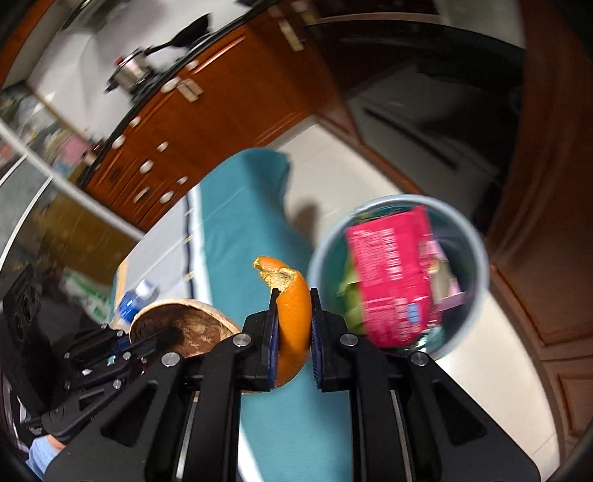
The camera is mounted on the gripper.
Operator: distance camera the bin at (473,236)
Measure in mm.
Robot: 227 mm
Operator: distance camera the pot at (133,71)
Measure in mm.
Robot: 792 mm
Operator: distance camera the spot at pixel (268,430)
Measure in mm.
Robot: 191 mm
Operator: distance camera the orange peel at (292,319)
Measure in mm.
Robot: 99 mm
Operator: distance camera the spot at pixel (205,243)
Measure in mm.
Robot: 393 mm
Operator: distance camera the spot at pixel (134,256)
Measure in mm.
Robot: 560 mm
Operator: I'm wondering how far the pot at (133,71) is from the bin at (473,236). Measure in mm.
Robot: 1588 mm
